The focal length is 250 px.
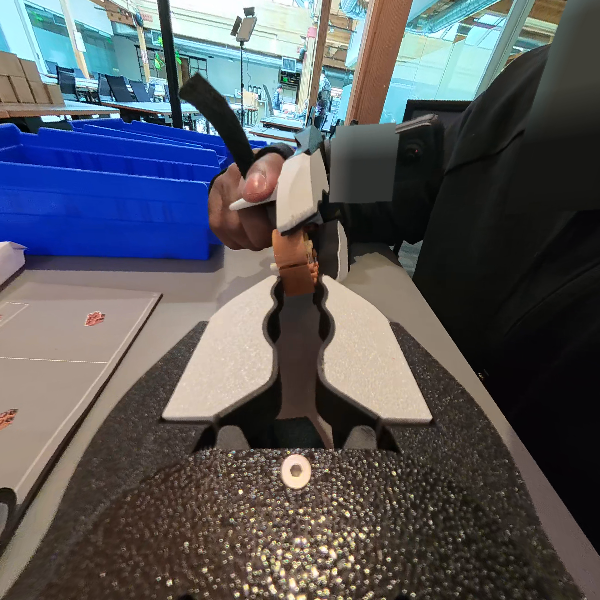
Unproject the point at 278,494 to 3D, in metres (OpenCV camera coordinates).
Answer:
(-0.004, 0.035, 0.046)

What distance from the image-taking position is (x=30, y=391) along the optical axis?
0.553 feet

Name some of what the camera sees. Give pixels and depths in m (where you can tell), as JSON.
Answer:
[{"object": "grey table", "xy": [373, 298]}, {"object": "dark sleeve", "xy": [503, 259], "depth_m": 0.250}, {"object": "small brick assembly", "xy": [293, 266], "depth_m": 0.126}]

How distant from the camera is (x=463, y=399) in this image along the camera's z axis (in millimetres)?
67

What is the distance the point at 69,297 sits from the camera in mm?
244

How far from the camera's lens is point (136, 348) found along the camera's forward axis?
0.696ft

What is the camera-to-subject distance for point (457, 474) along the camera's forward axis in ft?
0.170

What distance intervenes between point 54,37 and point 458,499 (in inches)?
317.66

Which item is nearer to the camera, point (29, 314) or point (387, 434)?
point (387, 434)

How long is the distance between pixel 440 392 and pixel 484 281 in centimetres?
25.4

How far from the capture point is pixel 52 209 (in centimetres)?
26.1

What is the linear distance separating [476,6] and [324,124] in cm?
228.9

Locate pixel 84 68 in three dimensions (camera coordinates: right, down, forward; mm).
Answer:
(-4159, -4467, 4866)

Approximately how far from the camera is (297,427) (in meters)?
0.179

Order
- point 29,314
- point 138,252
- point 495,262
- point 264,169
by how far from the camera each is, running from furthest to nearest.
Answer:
1. point 138,252
2. point 495,262
3. point 29,314
4. point 264,169

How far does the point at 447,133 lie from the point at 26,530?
1.790ft

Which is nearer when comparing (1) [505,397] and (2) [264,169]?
(2) [264,169]

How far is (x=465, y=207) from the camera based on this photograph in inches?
11.97
